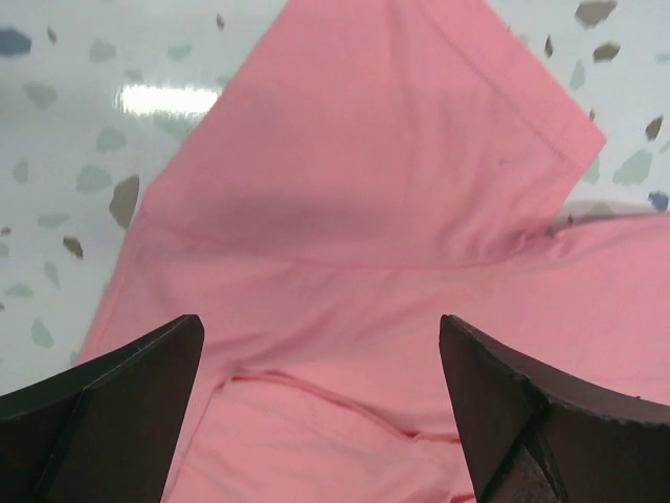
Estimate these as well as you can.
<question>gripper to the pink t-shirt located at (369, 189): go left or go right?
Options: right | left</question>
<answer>right</answer>
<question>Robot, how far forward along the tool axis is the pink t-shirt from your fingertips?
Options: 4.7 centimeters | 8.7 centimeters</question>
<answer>8.7 centimeters</answer>
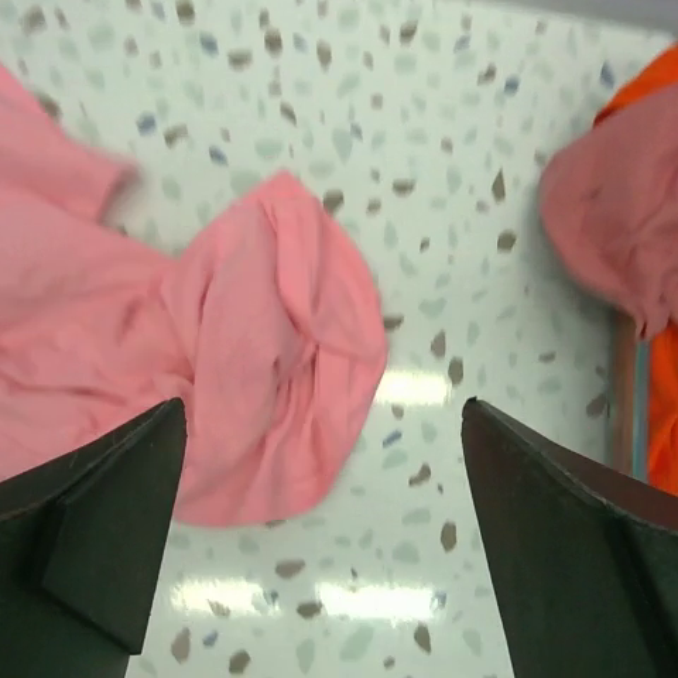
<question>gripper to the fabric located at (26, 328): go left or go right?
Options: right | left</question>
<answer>left</answer>
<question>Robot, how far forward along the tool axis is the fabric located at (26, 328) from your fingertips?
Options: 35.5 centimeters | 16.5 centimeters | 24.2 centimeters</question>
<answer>16.5 centimeters</answer>
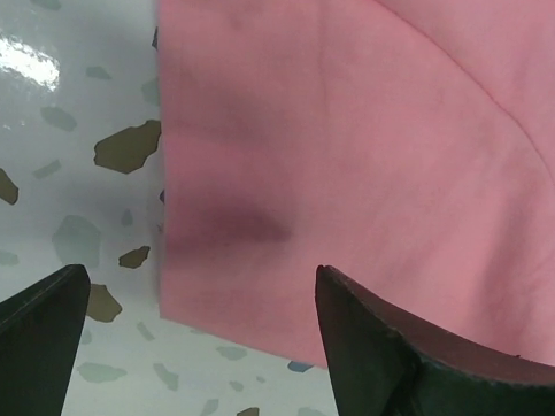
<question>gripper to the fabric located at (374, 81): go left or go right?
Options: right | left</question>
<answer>right</answer>
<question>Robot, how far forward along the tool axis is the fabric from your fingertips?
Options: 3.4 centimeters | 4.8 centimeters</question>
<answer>4.8 centimeters</answer>
